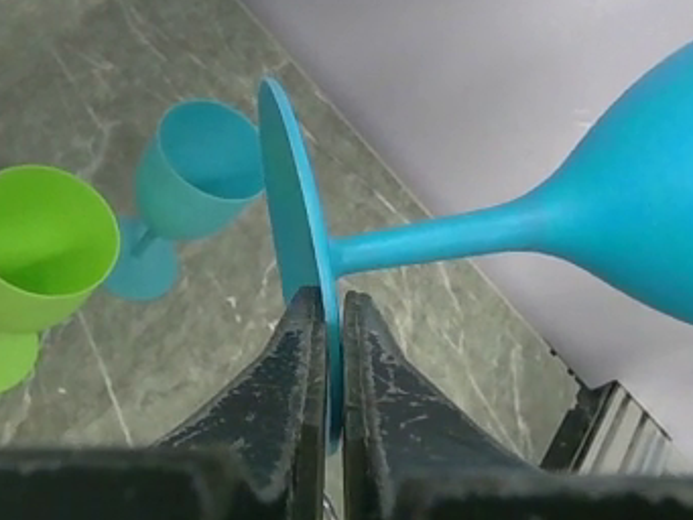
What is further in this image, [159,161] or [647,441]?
[647,441]

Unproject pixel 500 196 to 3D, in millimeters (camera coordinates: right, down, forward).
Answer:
(169, -71, 869)

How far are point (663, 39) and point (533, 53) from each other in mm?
123

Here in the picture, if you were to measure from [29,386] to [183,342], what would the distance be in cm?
12.4

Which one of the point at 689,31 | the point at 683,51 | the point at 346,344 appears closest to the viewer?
the point at 346,344

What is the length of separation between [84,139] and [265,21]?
0.329m

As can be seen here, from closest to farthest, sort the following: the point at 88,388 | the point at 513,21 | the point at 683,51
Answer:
the point at 683,51, the point at 88,388, the point at 513,21

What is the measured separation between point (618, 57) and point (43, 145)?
515 millimetres

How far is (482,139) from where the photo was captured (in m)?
0.844

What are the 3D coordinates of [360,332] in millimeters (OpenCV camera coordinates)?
(2, 11, 121)

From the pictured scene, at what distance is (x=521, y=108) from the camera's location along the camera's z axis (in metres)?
0.802

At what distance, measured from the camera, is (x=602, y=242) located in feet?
0.548

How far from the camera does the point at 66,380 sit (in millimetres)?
575

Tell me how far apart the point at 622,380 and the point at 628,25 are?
406 mm

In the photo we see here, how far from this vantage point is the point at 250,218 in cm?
73.6

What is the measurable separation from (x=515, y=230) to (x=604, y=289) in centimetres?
72.6

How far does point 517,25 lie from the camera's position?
2.492 feet

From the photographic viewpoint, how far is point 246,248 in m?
0.718

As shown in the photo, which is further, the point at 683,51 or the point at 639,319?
the point at 639,319

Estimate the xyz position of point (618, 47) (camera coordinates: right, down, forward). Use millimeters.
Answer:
(250, -195, 718)

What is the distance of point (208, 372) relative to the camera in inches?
25.18

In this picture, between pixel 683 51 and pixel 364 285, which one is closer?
pixel 683 51

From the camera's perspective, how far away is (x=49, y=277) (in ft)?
1.632
